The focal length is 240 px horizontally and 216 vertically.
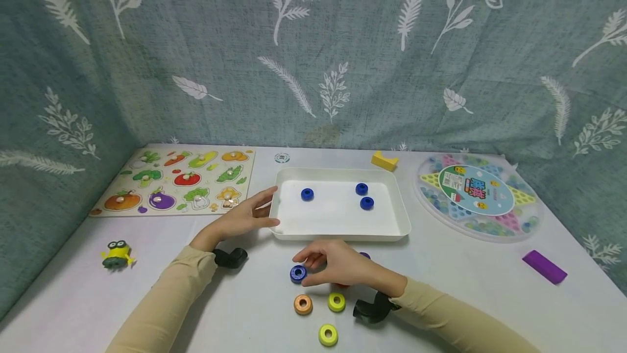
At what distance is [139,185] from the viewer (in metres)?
0.525

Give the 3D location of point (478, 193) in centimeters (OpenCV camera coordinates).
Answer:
(36.4, 4.3, 54.8)

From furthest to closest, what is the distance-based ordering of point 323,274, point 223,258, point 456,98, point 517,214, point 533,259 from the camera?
point 456,98
point 517,214
point 533,259
point 223,258
point 323,274

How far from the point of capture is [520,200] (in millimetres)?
541

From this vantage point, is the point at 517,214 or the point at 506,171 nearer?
the point at 517,214

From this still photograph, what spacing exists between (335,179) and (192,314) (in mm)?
380

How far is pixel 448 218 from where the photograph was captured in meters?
0.503

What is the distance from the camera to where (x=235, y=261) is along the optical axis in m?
0.396

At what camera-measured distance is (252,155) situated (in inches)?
24.51

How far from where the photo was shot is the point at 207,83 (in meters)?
0.541

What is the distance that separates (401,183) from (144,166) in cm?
61.3

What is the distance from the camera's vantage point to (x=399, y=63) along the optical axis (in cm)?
52.1

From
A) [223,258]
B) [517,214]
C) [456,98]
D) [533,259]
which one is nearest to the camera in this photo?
[223,258]

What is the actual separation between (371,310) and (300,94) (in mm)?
501

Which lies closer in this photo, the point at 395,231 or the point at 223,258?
the point at 223,258

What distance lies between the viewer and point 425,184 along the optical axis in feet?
1.852

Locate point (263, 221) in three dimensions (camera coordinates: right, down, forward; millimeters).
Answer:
(-100, 87, 413)

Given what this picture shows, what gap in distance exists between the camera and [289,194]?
53.2cm

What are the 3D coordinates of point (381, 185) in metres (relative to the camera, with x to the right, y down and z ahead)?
(0.142, 0.023, 0.562)

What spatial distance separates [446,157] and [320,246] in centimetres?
46.7

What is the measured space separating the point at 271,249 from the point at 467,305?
31.4cm

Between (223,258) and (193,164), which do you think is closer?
(223,258)

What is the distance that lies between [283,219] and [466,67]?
0.550 meters
